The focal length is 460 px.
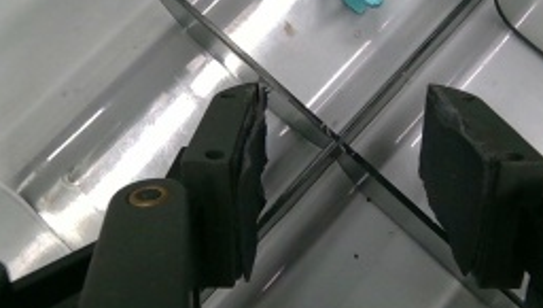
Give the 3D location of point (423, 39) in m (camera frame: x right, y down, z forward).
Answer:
(0.040, -0.030, 0.118)

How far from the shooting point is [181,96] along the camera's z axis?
0.12 meters

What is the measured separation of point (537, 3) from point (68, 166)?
12.3cm

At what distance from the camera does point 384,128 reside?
115 millimetres

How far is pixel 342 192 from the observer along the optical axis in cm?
11.3

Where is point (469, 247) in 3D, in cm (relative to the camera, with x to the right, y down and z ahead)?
(2.9, 1.4, 6.6)

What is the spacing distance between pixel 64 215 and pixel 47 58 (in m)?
0.04

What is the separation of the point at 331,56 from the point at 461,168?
6.0cm

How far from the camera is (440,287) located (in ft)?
0.35

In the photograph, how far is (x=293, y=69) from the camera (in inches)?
4.71

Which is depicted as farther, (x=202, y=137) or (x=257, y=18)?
(x=257, y=18)

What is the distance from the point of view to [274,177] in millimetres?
115

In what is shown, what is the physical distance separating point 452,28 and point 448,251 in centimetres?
5.7

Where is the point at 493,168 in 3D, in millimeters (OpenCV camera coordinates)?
(30, 2, 60)

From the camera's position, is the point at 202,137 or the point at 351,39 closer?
the point at 202,137

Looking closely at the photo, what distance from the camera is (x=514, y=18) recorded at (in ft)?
0.38

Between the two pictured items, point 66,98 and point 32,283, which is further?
point 66,98

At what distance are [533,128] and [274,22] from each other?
0.239 feet

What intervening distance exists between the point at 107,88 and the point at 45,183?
0.03 metres

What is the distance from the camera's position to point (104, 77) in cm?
12.4

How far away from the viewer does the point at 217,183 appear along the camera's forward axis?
0.209 ft
